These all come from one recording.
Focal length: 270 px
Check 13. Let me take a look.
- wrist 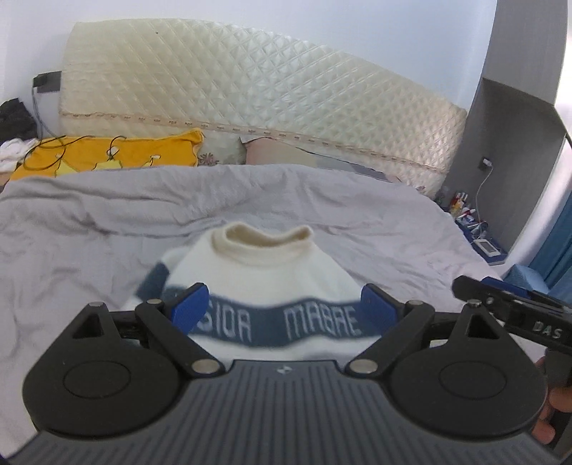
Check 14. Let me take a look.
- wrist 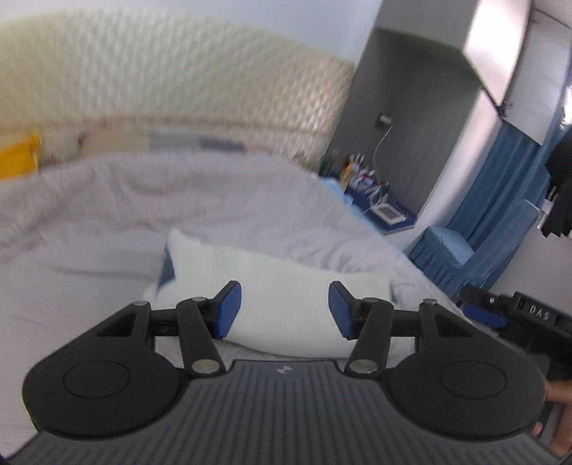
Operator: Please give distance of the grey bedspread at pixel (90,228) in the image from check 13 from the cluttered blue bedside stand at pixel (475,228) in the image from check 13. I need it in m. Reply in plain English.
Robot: Looks like 1.640 meters.
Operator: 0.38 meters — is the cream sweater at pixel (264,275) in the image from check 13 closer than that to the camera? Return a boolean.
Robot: false
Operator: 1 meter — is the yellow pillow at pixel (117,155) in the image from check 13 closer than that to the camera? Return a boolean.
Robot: true
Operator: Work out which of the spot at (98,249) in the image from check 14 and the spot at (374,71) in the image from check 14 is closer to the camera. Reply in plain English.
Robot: The spot at (98,249) in the image from check 14, I think.
